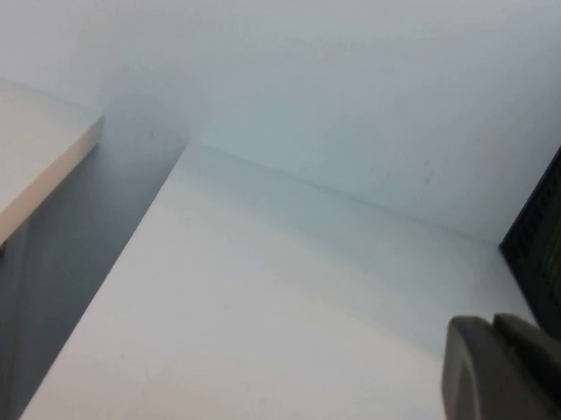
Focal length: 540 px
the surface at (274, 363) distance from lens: 0.351 m
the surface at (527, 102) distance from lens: 0.557 m
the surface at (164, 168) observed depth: 0.616 m
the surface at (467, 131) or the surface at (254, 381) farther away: the surface at (467, 131)
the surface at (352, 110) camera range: 0.573 m
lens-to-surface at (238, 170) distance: 0.577 m
